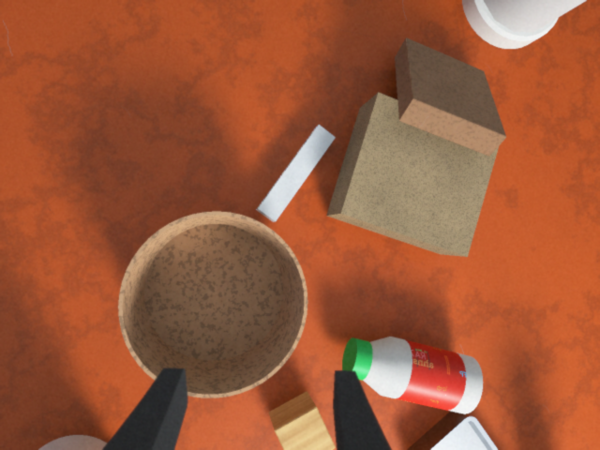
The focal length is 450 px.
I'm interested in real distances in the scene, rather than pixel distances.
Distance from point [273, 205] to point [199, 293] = 9.0 cm
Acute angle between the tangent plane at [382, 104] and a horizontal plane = 0 deg
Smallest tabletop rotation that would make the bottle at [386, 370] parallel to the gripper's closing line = 15 deg
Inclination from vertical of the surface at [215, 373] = 5 deg
